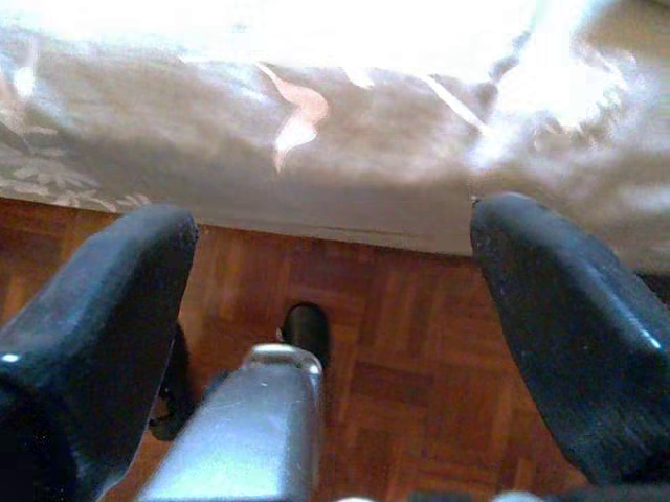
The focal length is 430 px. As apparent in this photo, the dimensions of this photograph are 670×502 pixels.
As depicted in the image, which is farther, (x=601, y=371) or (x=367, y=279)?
(x=367, y=279)

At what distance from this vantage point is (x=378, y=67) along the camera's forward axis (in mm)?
239

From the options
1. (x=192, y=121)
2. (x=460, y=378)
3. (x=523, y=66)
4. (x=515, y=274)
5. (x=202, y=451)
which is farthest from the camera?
(x=460, y=378)

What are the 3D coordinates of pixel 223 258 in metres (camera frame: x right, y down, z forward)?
(-0.175, 0.022, 0.684)

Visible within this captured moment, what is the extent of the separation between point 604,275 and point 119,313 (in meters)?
0.07

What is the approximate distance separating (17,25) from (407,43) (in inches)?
9.22

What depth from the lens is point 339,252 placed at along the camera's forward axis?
673mm

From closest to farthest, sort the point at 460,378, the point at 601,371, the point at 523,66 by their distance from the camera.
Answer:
the point at 601,371 < the point at 523,66 < the point at 460,378

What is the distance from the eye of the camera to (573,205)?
0.28 m

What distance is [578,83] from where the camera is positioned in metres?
0.23

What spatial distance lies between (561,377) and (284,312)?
24.68 inches

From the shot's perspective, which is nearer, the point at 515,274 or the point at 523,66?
the point at 515,274

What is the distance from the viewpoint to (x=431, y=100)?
24.3cm

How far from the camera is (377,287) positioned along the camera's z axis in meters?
0.67

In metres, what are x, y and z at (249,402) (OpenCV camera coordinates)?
(-0.044, 0.085, 0.227)

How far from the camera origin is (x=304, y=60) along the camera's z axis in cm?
24.3

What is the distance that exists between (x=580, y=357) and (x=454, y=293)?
2.038 feet

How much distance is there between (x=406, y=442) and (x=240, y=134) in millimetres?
580

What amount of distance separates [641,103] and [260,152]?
0.745ft

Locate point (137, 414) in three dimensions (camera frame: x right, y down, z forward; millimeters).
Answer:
(-34, 30, 74)

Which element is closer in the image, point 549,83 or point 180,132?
point 549,83

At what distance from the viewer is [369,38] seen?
9.22 inches

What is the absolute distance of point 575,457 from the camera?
0.07 meters
